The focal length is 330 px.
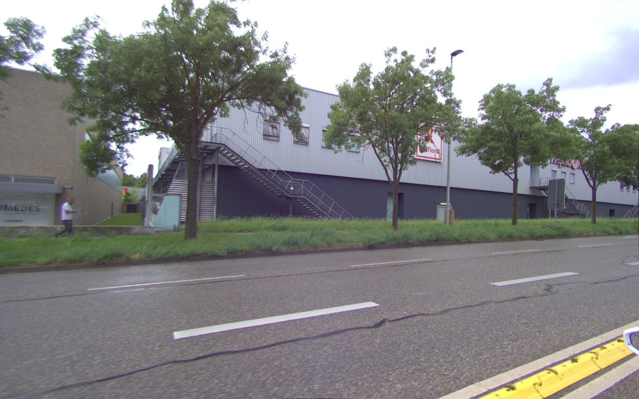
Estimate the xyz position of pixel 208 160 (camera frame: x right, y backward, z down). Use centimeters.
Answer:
(-885, -2560, -315)

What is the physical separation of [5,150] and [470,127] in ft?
90.6

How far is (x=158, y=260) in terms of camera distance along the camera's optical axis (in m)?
9.66

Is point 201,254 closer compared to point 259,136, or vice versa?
point 201,254

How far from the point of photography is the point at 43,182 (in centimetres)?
2010

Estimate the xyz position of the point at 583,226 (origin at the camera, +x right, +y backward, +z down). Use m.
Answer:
(17.03, -21.29, 1.55)

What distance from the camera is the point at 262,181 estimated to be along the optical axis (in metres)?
25.3

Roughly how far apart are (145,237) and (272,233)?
4470 millimetres

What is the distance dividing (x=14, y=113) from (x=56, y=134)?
2.37 m

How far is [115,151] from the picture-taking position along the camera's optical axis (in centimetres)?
1360

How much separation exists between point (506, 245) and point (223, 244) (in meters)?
11.3

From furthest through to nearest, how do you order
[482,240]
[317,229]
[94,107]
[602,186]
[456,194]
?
[602,186] > [456,194] > [482,240] > [317,229] > [94,107]

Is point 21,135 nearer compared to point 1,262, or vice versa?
point 1,262

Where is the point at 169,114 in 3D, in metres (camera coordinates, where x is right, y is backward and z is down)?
(-5.59, -12.02, -3.07)

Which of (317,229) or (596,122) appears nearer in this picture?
(317,229)

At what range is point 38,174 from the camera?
70.6ft

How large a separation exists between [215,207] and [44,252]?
13.8m

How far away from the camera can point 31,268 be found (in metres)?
8.36

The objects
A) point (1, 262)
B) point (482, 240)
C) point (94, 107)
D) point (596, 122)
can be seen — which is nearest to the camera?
point (1, 262)

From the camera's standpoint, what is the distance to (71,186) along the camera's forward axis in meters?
22.4

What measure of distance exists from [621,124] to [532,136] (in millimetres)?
14531

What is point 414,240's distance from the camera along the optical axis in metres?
14.5

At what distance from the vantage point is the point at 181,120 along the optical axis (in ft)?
38.7
